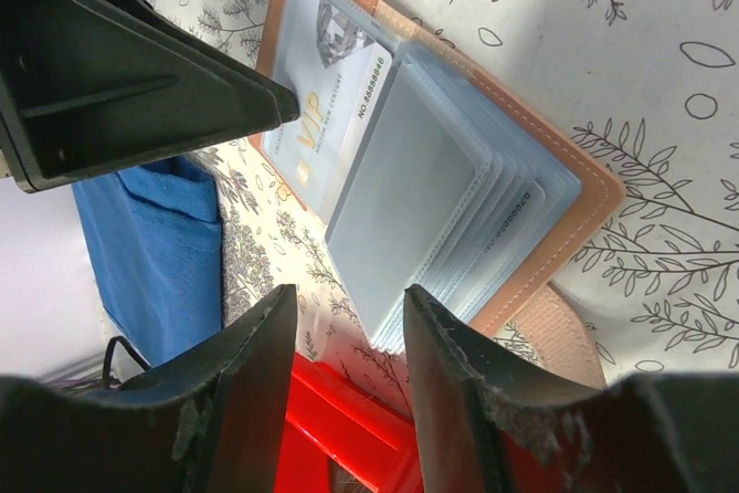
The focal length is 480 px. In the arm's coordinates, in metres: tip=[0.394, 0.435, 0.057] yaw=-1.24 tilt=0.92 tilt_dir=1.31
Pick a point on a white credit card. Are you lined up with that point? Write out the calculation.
White credit card: pixel (335, 64)
Spot straight below the gripper: (394, 270)
Gap right in the image ≈ -0.047 m
Gap up in the image ≈ 0.063 m
Image right, in the arm's axes = (cos(yaw), sin(yaw)) = (cos(-1.24), sin(-1.24)) = (0.325, -0.946)
Image up, in the arm's axes = (-sin(yaw), cos(yaw)) = (0.946, 0.325)
Move = gap right * image right + gap up * image up = -0.047 * (0.325, -0.946) + 0.063 * (0.946, 0.325) = (0.044, 0.065) m
Goal = tip + move = (0.394, 0.435) + (0.044, 0.065) = (0.438, 0.500) m
Length of the move = sqrt(0.044^2 + 0.065^2) = 0.078 m
Lined up (within 0.02 m)? 0.078 >= 0.02, so no
